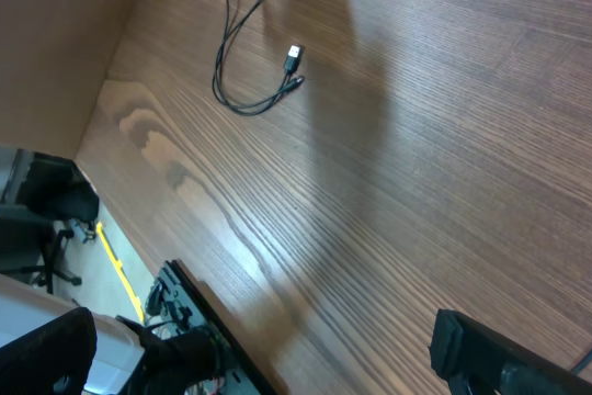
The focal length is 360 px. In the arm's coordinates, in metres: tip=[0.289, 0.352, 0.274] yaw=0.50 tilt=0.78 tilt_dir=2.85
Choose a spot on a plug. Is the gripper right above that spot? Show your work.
Plug: pixel (293, 58)
Where the gripper would land: (446, 258)
Gap right in the image: about -0.161 m
Gap up in the image: about 0.236 m
Image right, in the arm's axes = (cos(yaw), sin(yaw)) = (cos(0.50), sin(0.50)) = (0.878, 0.479)
Image up, in the arm's axes = (-sin(yaw), cos(yaw)) = (-0.479, 0.878)
Move = gap right * image right + gap up * image up = -0.161 * (0.878, 0.479) + 0.236 * (-0.479, 0.878) = (-0.254, 0.130) m
Target = tip + move = (0.289, 0.352) + (-0.254, 0.130) = (0.035, 0.482) m
Distance to move = sqrt((-0.254)^2 + 0.130^2) = 0.285 m
Lined up (within 0.02 m)? 0.285 >= 0.02, so no
